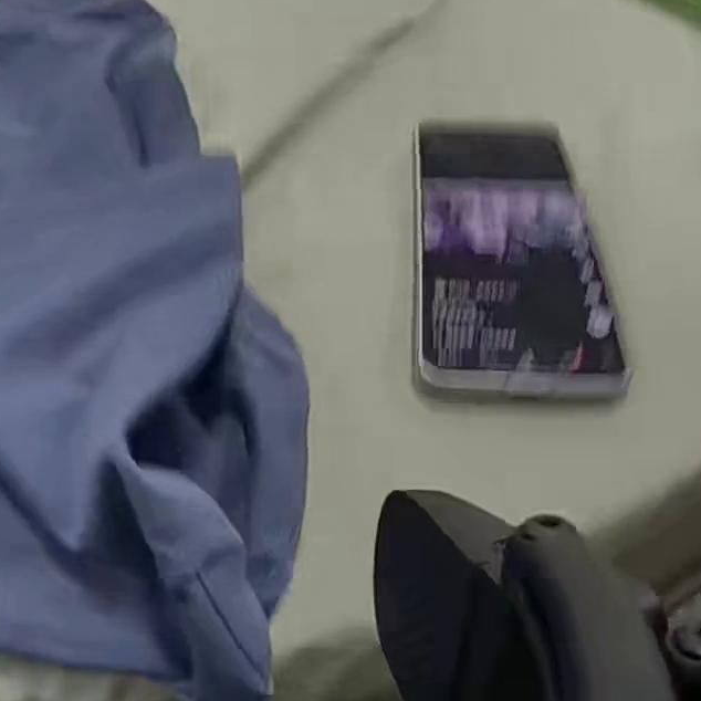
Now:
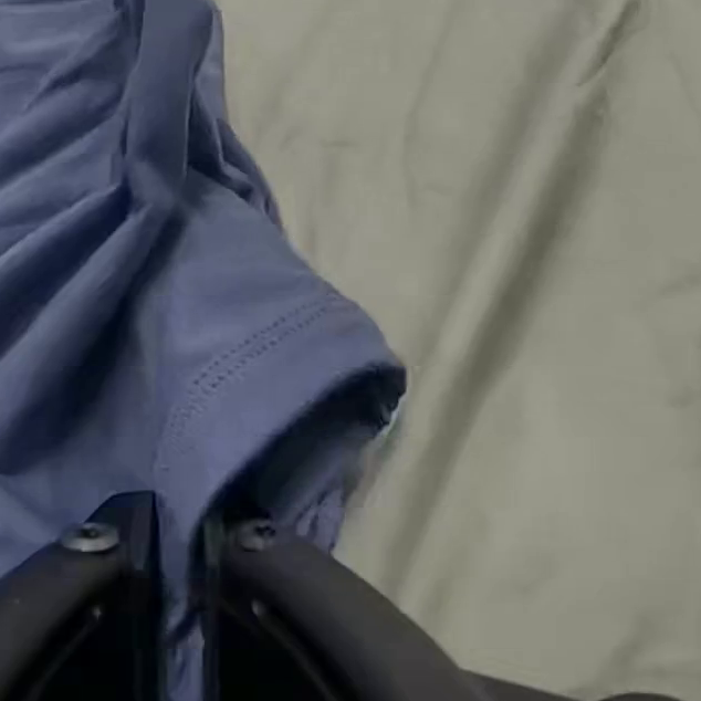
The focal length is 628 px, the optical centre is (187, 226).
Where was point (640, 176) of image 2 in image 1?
[381, 98]
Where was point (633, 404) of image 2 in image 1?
[346, 170]
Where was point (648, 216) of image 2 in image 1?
[378, 111]
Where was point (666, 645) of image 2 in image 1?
[353, 246]
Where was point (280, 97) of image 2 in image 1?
[199, 71]
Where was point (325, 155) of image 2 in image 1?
[217, 92]
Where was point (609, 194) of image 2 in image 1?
[359, 103]
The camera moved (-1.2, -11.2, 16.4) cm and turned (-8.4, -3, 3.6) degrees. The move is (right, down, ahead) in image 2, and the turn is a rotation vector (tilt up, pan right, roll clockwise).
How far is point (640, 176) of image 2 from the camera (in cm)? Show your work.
Same point in image 1: (381, 98)
Lens distortion: too large to triangulate
Depth by eye: about 15.1 cm
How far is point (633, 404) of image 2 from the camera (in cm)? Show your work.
Same point in image 1: (346, 170)
Lens distortion: too large to triangulate
Depth by eye: about 11.2 cm
